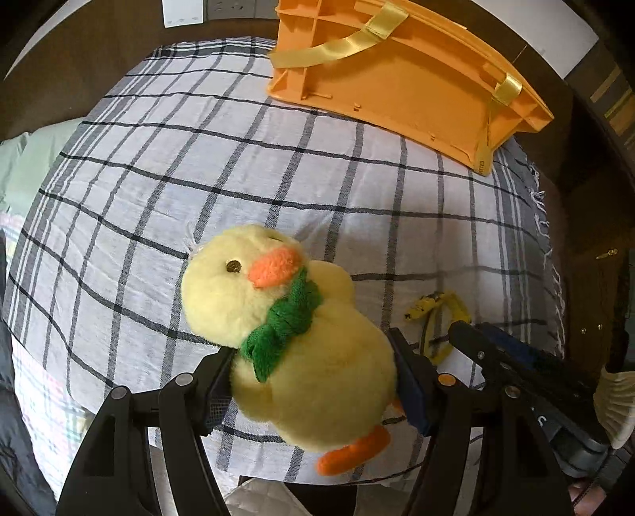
Input: If I'm looking through this camera, how far away is the yellow plush duck at (308, 357)? (Unit: cm) Round it.
Output: 8
Input: If I'm looking through this camera, how far away is the checked cloth at (197, 166)? (Unit: cm) Round it.
Output: 18
Input: If I'm looking through this camera, how far away is the spot at pixel (186, 248)? (Unit: cm) Round it.
Output: 16
